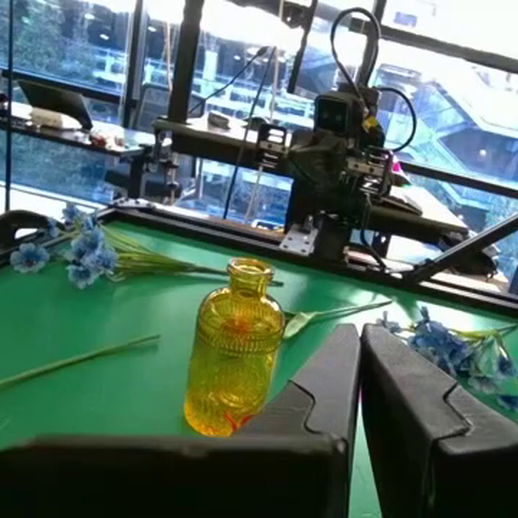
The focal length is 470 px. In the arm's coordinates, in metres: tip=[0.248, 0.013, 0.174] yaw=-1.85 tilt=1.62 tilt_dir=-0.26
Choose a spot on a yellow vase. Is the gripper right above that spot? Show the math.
Yellow vase: at (235, 346)
Where the gripper would land: below the picture
Offset right in the picture: about -0.045 m
Offset up in the picture: about 0.203 m
Picture right, in the arm's axes = (cos(yaw), sin(yaw)) = (cos(-1.85), sin(-1.85)) = (-0.276, -0.961)
Picture up, in the arm's axes = (-sin(yaw), cos(yaw)) = (0.961, -0.276)
Move = offset right * picture right + offset up * picture up = -0.045 * (-0.276, -0.961) + 0.203 * (0.961, -0.276) = (0.208, -0.013) m
Goal = tip + move = (0.248, 0.013) + (0.208, -0.013) = (0.456, 0.000) m
Distance to move = sqrt(0.208^2 + (-0.013)^2) = 0.208 m
Lined up (within 0.02 m)? 0.208 >= 0.02, so no
